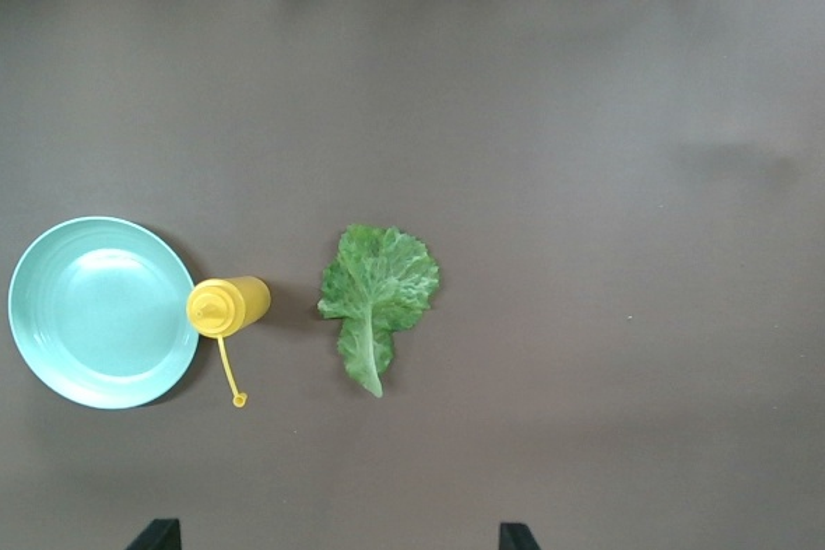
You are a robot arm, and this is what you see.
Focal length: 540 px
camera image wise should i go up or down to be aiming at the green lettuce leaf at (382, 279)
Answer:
up
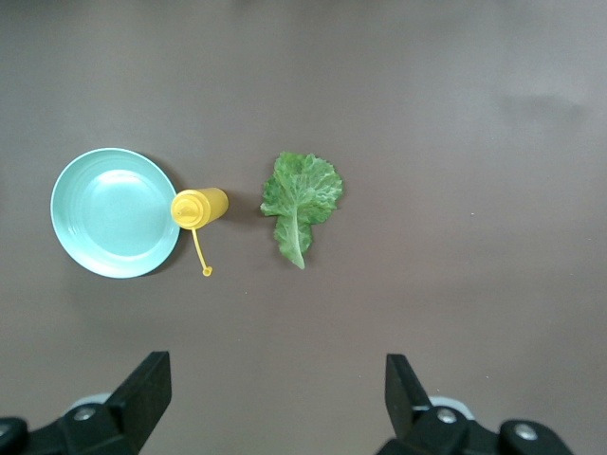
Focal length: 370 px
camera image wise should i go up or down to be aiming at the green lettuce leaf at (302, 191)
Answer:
up
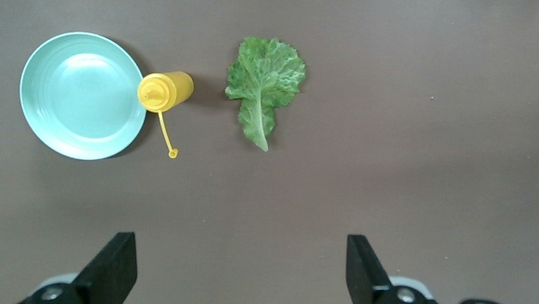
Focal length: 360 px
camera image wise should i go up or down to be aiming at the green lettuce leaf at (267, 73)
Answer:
up
